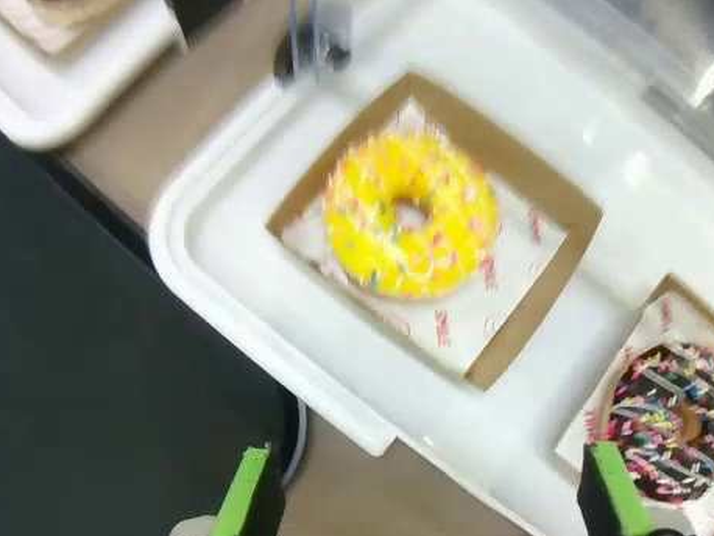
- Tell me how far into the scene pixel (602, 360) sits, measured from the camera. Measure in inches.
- Roughly 12.1 in.
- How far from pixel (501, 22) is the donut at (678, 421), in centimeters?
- About 28.8 cm.
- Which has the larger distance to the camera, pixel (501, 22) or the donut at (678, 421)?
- Looks like pixel (501, 22).
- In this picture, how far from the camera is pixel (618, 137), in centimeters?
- It's about 34.8 cm away.
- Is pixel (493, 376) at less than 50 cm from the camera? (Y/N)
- Y
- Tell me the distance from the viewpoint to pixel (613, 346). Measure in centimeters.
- Around 30.9 cm.
